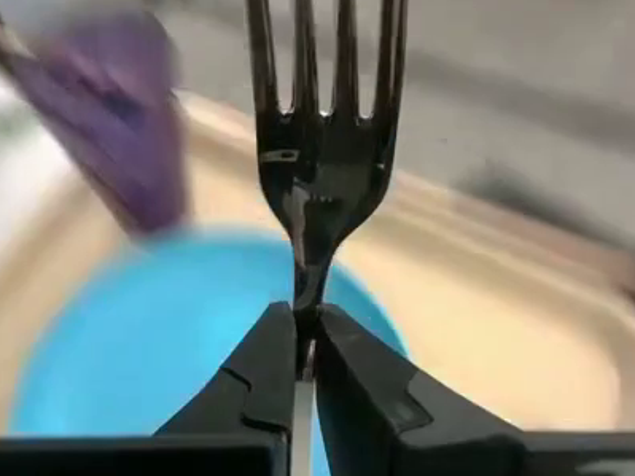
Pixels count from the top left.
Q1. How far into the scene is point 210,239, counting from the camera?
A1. 37.8 cm.

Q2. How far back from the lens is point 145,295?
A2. 35.9 cm.

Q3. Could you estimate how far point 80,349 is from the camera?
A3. 33.1 cm.

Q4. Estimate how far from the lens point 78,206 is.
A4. 42.2 cm.

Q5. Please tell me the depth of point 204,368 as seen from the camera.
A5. 34.5 cm.

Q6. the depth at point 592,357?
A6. 33.9 cm.

